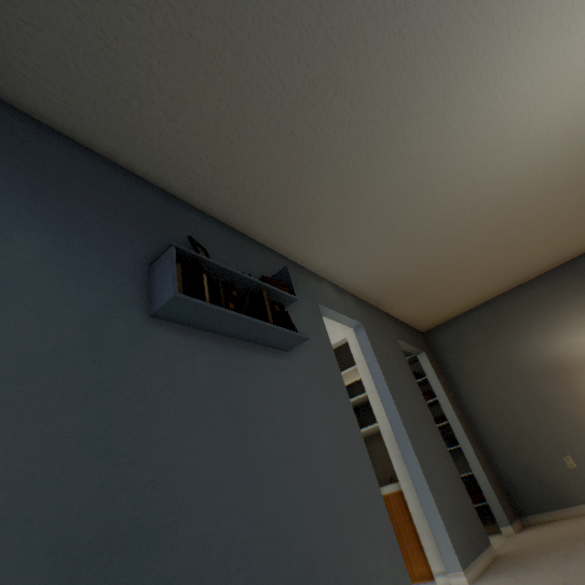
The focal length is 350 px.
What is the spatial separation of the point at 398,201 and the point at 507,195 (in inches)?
43.9

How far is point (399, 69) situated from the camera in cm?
190

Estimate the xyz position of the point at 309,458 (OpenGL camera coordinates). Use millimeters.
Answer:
(89, -900, -1951)

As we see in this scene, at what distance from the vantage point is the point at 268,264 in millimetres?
2739

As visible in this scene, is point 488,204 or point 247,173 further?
point 488,204

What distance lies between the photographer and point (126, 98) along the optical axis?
5.50ft

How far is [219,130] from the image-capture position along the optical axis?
1.94 metres

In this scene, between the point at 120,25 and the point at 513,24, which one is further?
the point at 513,24

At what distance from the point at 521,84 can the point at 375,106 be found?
1.00m

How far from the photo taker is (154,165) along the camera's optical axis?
6.63 feet

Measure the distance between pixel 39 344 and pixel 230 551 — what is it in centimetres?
102

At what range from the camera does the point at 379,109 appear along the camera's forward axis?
2.08 metres

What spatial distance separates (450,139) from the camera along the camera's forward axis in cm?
241

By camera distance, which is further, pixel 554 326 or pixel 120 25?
pixel 554 326

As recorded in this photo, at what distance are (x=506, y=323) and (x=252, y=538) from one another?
181 inches

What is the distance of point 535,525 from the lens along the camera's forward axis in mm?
4026

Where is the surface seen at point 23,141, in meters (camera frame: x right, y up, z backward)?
(-1.24, 0.70, -1.52)

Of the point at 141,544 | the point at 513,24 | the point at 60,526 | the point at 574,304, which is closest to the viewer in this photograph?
the point at 60,526

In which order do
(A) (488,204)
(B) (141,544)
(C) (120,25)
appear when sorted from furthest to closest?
(A) (488,204) → (C) (120,25) → (B) (141,544)

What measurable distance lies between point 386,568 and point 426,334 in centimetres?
390

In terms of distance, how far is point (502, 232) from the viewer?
3614 mm

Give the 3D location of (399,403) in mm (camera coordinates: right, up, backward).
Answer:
(1002, -1024, -3330)

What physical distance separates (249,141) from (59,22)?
101 cm
